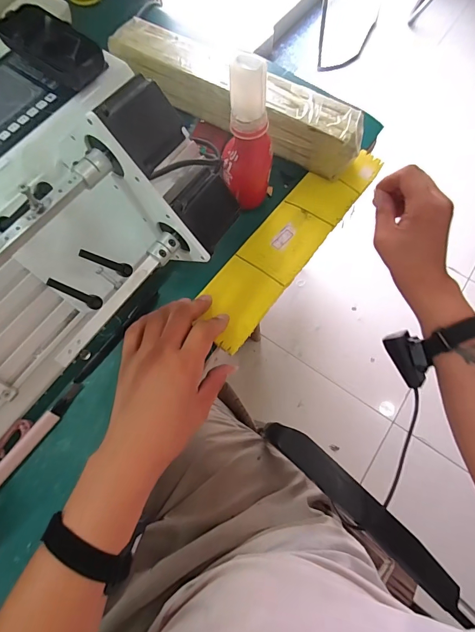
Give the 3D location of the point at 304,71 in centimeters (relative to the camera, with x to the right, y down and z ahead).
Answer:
(31.0, -113.6, 168.2)

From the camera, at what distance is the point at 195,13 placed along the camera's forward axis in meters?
1.513

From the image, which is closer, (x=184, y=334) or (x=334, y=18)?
(x=184, y=334)

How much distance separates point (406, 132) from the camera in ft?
5.459

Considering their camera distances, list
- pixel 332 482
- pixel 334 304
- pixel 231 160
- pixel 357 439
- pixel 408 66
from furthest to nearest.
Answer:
pixel 408 66 > pixel 334 304 > pixel 357 439 > pixel 332 482 > pixel 231 160

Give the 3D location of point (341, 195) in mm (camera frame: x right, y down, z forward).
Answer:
(138, -160, 481)

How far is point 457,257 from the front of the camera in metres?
1.365

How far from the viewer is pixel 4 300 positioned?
33.7 centimetres

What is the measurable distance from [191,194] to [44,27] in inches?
9.21

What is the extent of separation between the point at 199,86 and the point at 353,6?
1709mm

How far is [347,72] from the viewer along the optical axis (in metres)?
1.728

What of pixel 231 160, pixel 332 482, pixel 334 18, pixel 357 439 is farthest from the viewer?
pixel 334 18

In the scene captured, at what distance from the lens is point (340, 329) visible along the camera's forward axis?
1.281m

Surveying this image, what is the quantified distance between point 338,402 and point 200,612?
0.826 m

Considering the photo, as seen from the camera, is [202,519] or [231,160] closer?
[231,160]

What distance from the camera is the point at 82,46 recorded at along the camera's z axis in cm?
34.1

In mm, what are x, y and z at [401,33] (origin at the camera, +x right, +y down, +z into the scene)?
(818, -1408, 1806)

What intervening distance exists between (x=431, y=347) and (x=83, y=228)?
0.410m

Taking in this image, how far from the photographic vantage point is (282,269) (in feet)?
1.443

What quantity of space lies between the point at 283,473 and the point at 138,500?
0.262 meters

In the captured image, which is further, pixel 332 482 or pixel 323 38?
pixel 323 38

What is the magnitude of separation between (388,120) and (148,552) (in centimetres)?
189.1

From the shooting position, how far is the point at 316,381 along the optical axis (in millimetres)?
1143
